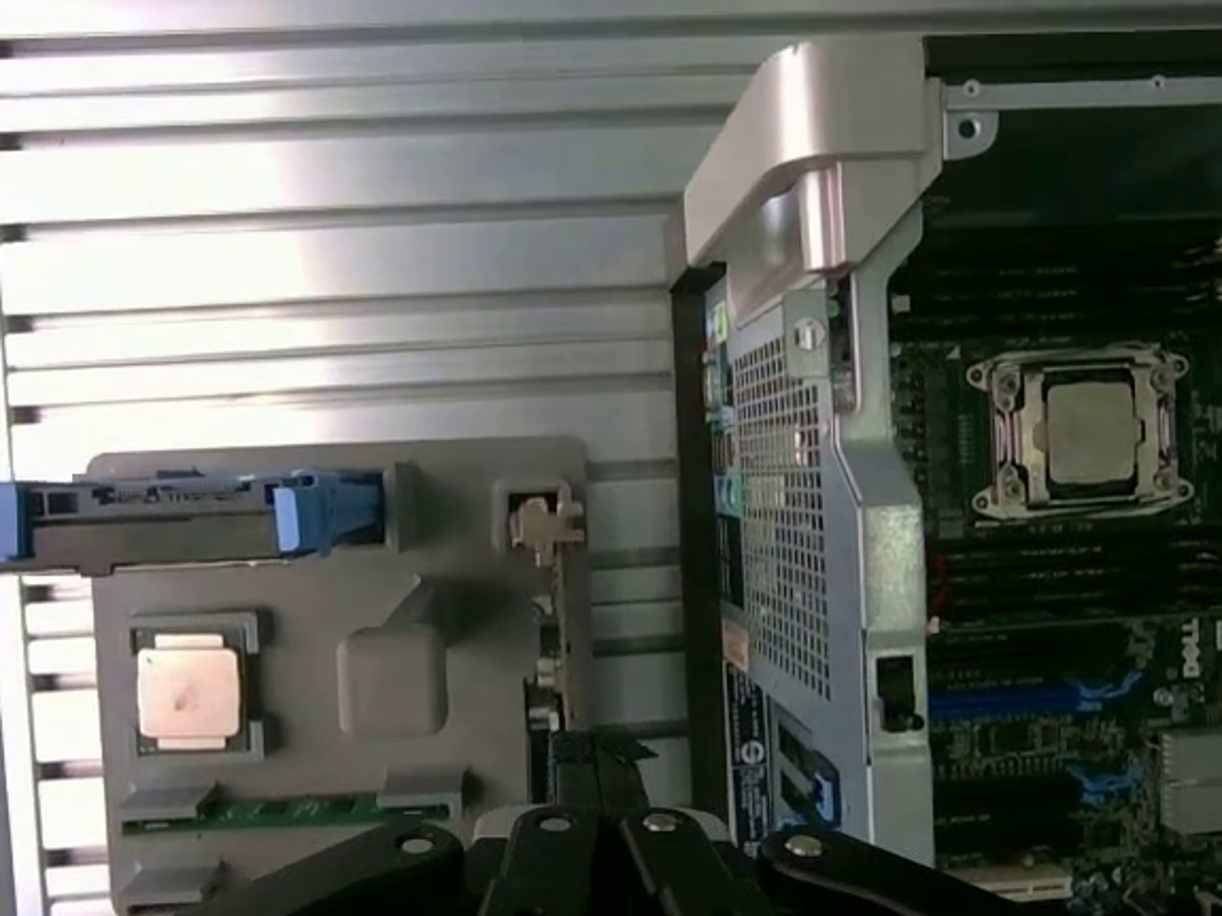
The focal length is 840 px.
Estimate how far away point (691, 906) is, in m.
0.086
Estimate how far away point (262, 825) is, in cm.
34.5
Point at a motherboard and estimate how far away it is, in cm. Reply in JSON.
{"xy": [1063, 353], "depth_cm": 36.3}
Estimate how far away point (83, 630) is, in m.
0.374
